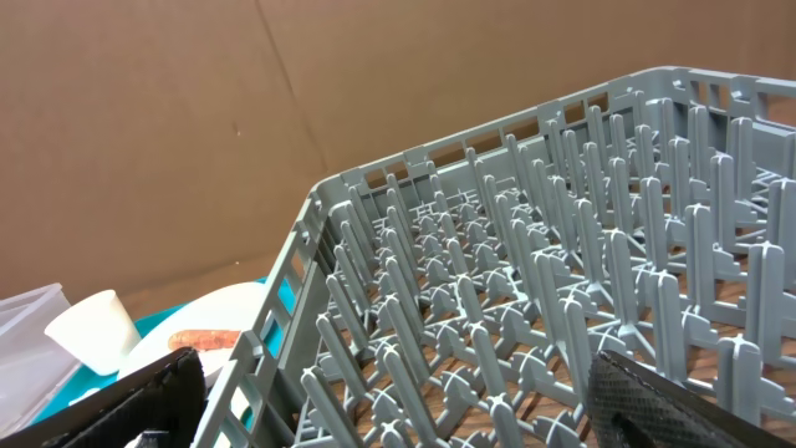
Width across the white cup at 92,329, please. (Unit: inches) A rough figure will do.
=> Around 3 inches.
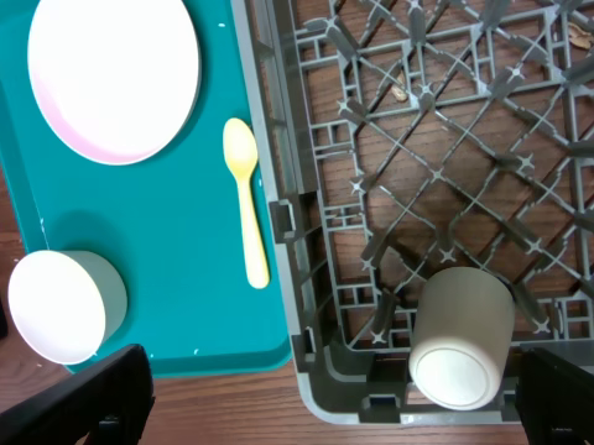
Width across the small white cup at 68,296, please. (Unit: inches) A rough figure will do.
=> Around 5 inches.
